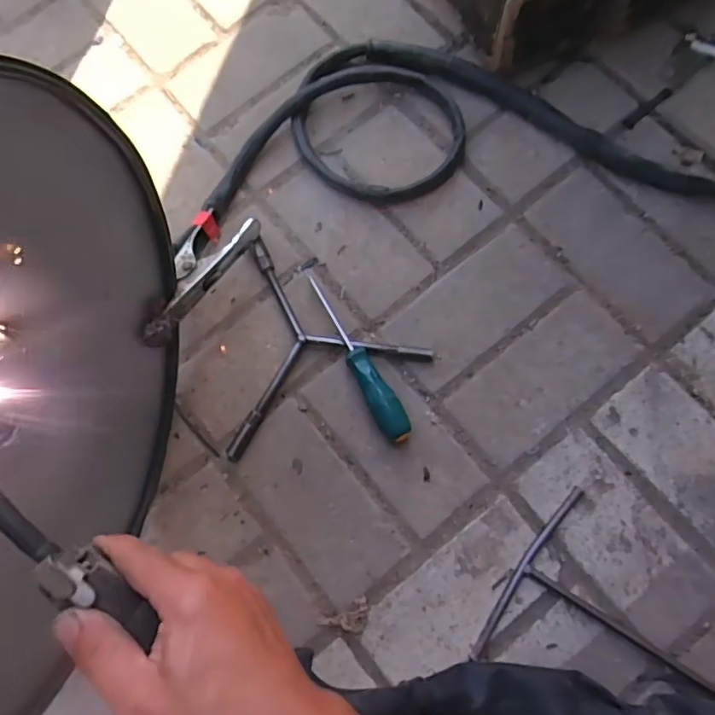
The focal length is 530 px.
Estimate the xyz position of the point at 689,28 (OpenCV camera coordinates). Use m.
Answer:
(0.370, -0.366, 0.595)

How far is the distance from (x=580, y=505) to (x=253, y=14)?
65.9cm

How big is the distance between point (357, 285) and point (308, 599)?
311mm

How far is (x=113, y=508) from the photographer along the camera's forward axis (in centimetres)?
49.4

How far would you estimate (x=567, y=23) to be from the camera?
56.1 cm

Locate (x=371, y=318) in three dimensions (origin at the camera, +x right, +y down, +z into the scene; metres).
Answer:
(0.015, -0.040, 0.554)

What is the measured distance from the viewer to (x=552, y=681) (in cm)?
42.9

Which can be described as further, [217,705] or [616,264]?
[616,264]

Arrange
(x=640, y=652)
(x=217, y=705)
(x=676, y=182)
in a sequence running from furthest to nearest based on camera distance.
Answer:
(x=676, y=182)
(x=640, y=652)
(x=217, y=705)

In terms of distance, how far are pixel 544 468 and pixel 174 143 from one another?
20.84 inches

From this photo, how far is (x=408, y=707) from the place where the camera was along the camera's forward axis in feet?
1.257

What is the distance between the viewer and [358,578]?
494 millimetres

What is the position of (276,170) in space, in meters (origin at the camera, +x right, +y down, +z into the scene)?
(-0.091, -0.208, 0.594)

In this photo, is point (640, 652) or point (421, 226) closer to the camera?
point (640, 652)

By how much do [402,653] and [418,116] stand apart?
0.551 m

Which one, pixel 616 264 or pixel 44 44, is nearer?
pixel 616 264

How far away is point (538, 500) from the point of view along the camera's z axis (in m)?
0.500

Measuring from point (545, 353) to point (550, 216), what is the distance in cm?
15.2

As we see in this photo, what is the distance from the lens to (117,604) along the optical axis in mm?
266

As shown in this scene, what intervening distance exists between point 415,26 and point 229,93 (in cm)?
23.1

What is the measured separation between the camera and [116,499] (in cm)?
49.6

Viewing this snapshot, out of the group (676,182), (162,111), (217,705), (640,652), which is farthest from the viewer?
(162,111)

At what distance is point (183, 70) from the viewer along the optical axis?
637 mm
